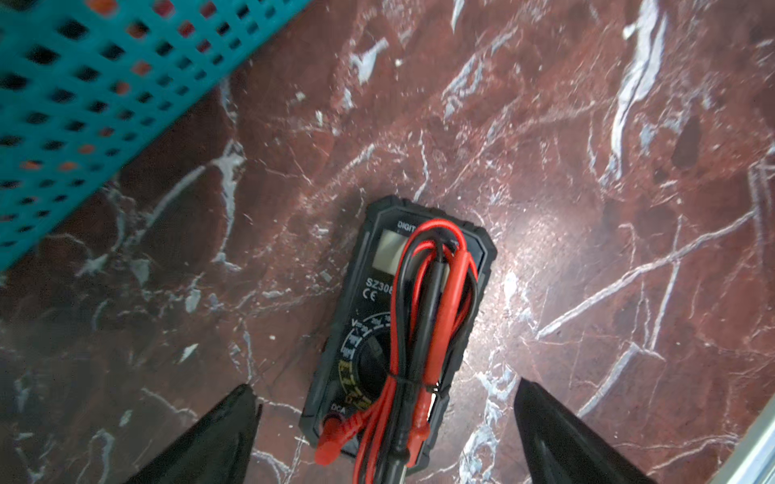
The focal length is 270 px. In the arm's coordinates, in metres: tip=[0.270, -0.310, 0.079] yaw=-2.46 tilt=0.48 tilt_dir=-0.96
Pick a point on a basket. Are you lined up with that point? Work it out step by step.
Basket: at (109, 66)
Where the gripper would land: (385, 371)
Error right in the picture: about -0.094 m
Error up in the picture: about 0.106 m
Picture right, in the arm's axes = (cos(yaw), sin(yaw)) = (cos(-2.46), sin(-2.46)) = (-0.777, -0.630)
Picture up, in the arm's axes = (-sin(yaw), cos(yaw)) = (0.630, -0.777)
Move = error right * picture right + error up * picture up = -0.094 * (-0.777, -0.630) + 0.106 * (0.630, -0.777) = (0.140, -0.023) m
Target = tip + move = (0.270, -0.310) + (0.140, -0.023) = (0.410, -0.333) m
Distance to move = sqrt(0.140^2 + (-0.023)^2) = 0.142 m
Lined up (within 0.02 m)? 0.142 >= 0.02, so no
